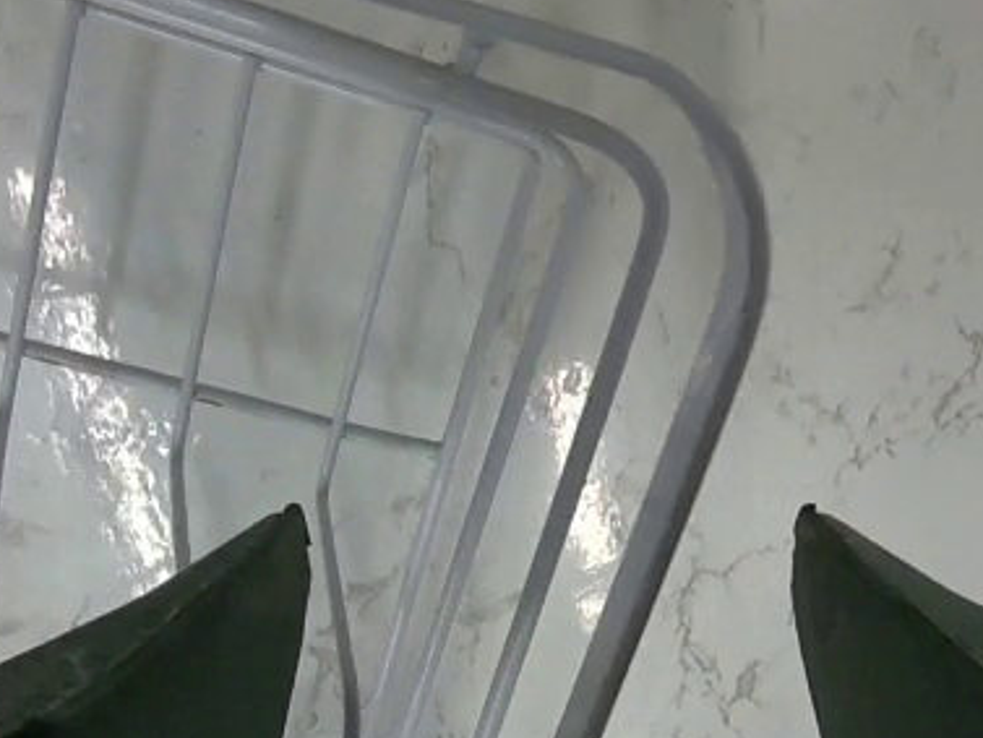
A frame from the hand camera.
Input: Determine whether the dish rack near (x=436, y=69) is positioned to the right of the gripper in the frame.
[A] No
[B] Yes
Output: [A] No
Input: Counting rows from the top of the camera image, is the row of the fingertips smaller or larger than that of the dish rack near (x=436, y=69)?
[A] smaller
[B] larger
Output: [B] larger
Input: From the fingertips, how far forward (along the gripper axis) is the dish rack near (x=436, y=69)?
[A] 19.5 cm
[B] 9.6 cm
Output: [B] 9.6 cm
